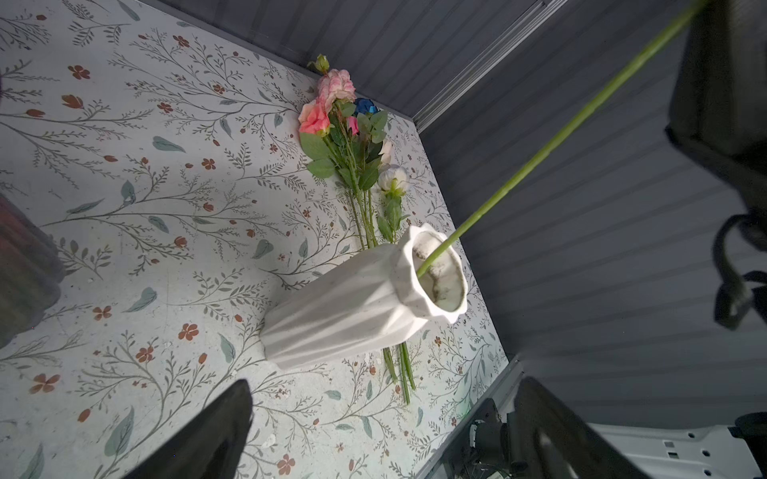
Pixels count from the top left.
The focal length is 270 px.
If the hand keeps moving straight where it points, how far until the fingertips are level with the white vase? Reply in plain English.
The gripper's remaining advance to be level with the white vase is 9.4cm.
Could you tell me how far to the left or right the white vase is from the fingers? Reply in plain English.
The left-right offset of the white vase with respect to the end effector is 1.1cm to the left.
fingertips to the leaf at [116, 446], forward component along the tool axis only? Reply in plain English.
Depth-wise, along the approach, the leaf at [116, 446] lies in front of the fingers by 6.6cm.
What's the sideways correction so the jaws line up with the leaf at [116, 446]? Reply in plain English.
The side offset from the fingertips to the leaf at [116, 446] works out to 21.6cm to the left.
